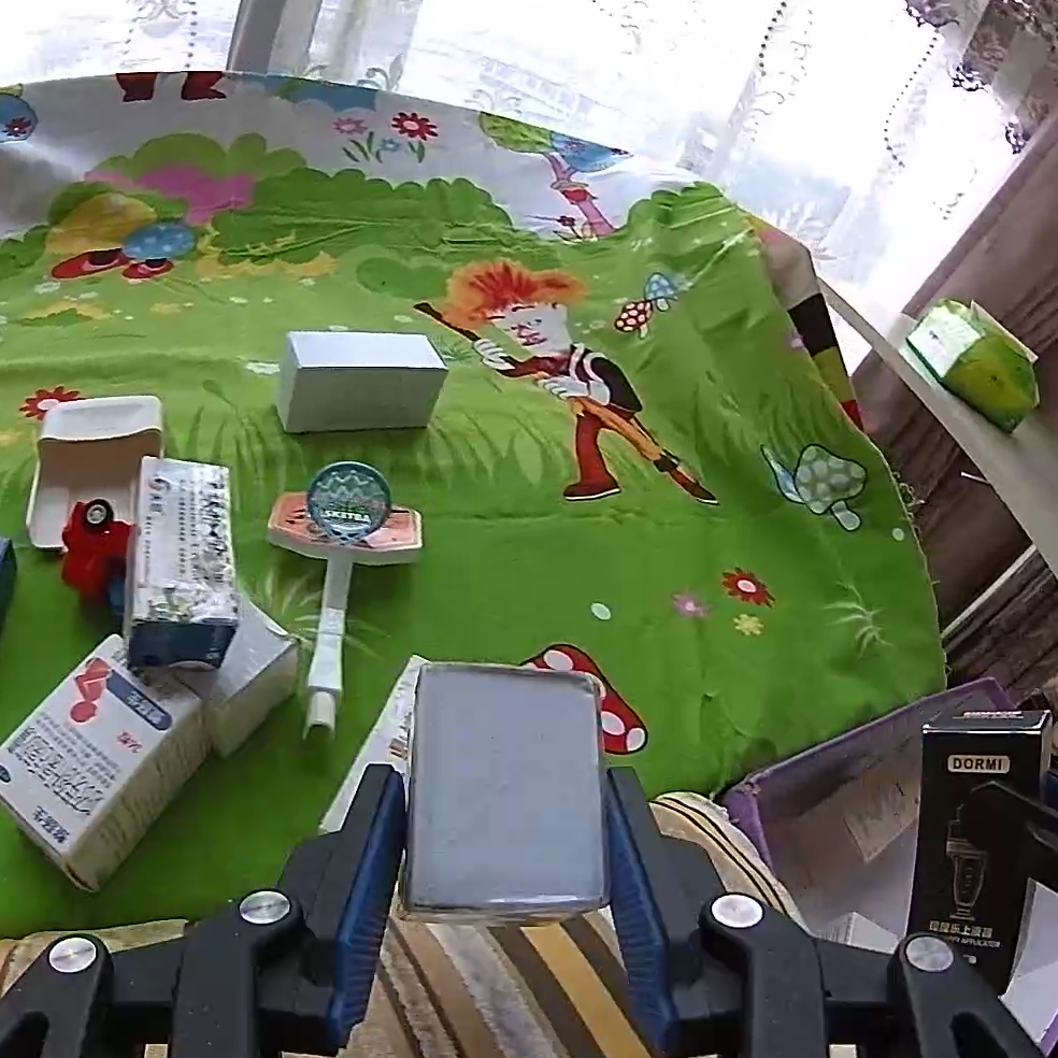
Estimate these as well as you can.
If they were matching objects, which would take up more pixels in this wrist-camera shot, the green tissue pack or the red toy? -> the red toy
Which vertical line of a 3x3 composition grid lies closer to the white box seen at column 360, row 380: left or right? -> left
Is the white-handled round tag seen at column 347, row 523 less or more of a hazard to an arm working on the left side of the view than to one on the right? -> more
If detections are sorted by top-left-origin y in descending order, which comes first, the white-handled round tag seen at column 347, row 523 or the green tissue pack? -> the white-handled round tag
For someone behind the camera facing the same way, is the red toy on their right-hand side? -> no
